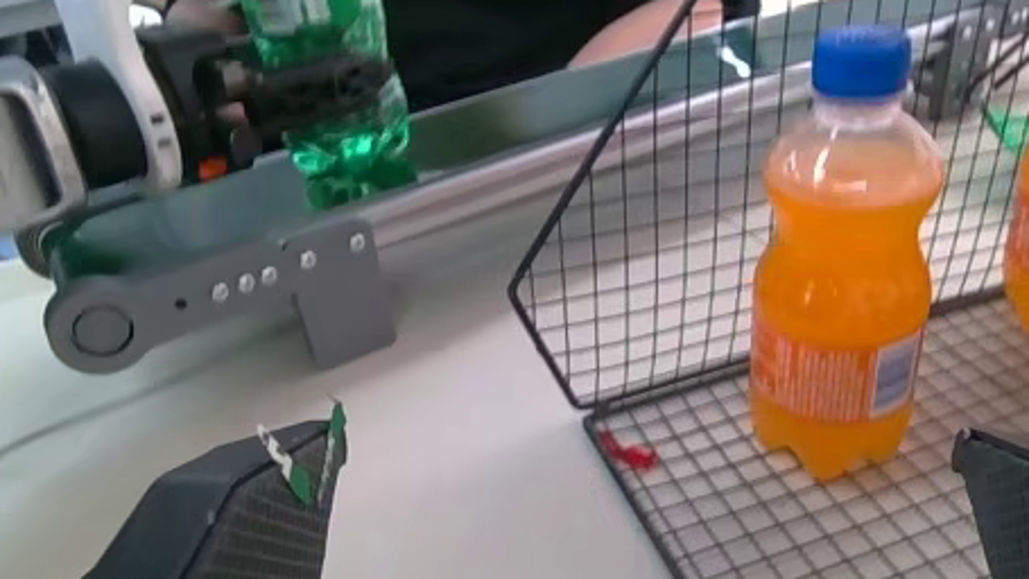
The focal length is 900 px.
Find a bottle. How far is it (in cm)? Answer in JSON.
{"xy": [855, 173], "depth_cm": 27.4}
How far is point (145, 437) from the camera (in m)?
0.401
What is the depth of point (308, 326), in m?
0.416
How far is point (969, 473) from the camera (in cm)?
9.9
